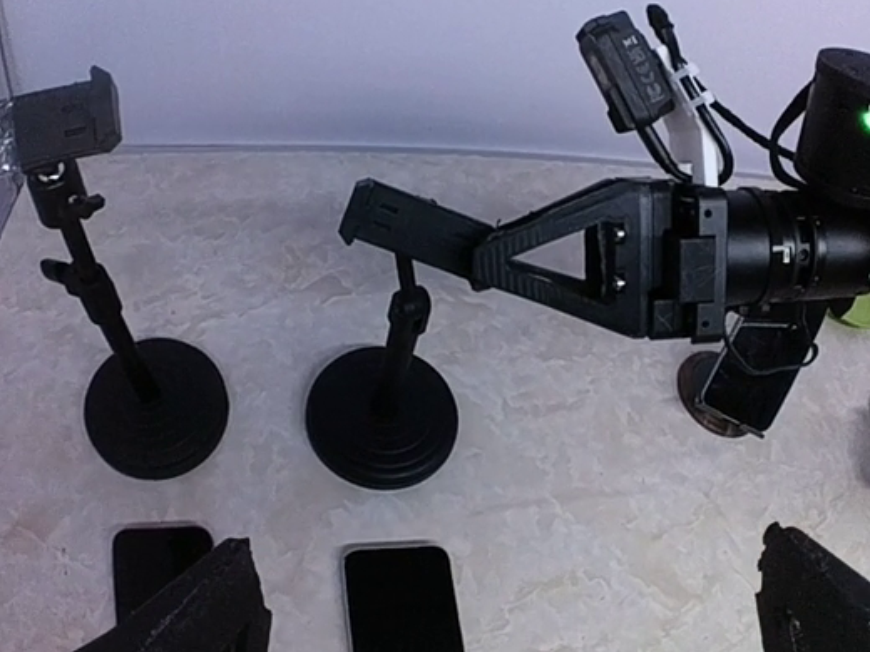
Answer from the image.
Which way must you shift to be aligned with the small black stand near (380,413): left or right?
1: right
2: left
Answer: 2
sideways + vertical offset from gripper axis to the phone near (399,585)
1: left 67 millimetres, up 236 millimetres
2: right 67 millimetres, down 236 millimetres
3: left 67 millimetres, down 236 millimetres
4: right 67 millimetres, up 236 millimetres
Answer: 3
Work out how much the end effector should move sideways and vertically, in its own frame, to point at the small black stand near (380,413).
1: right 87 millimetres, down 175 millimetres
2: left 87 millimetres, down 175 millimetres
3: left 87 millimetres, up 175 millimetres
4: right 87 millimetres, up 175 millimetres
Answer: 2
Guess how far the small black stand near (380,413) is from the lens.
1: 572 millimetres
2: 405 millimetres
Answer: 2
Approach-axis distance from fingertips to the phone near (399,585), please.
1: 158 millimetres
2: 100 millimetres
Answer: 1
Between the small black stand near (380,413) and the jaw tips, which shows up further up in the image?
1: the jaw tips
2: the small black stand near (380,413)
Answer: 2
